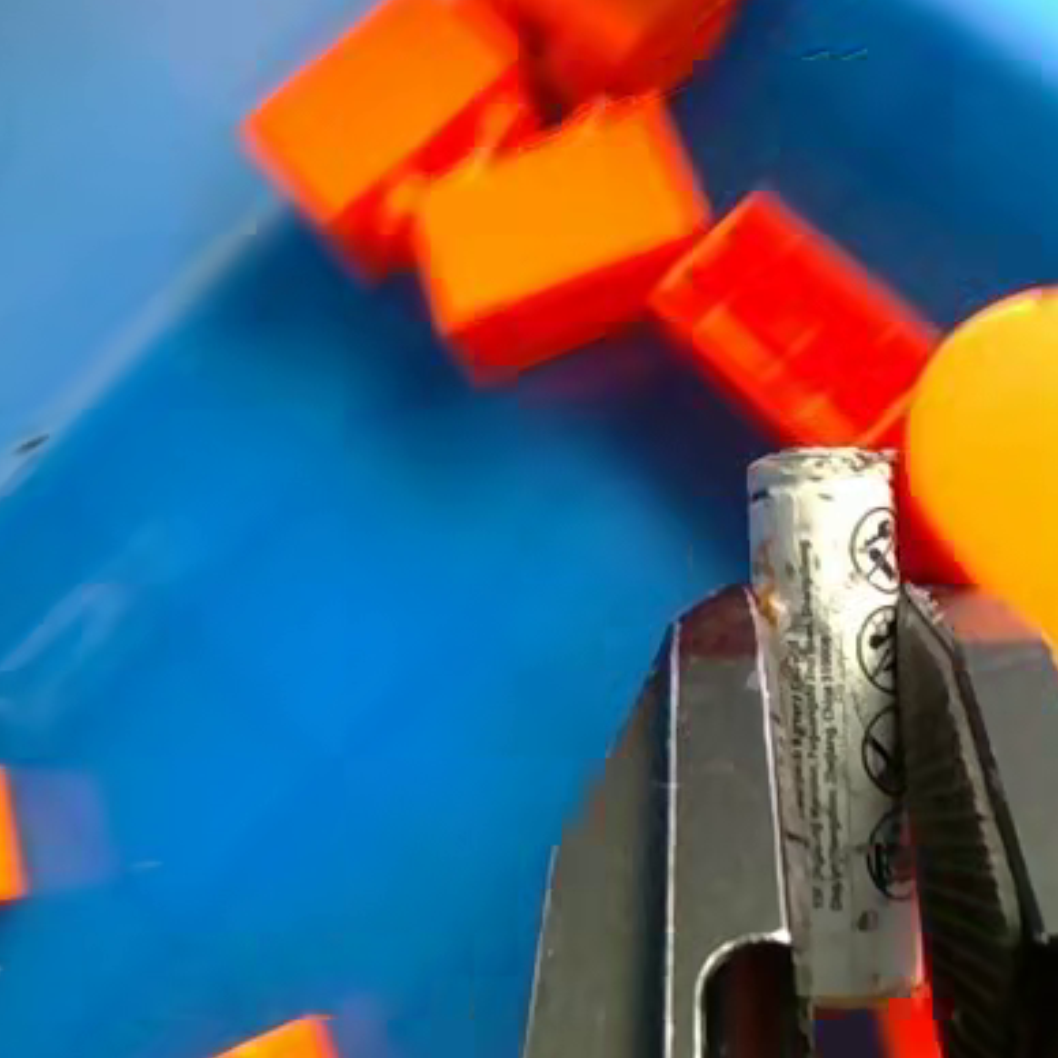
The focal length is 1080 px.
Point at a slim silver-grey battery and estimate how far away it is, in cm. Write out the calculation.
Position in the image: (822, 524)
Endpoints: (818, 452), (848, 1002)
Apparent size = √((848 − 818)² + (1002 − 452)²) = 551 px
True size ≈ 4.7 cm
Depth = focal length × true size / apparent size = 1080 × 4.7 / 551 = 9.2 cm
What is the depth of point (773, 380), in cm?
12.1
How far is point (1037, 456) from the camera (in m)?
0.10
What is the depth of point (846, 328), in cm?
12.1
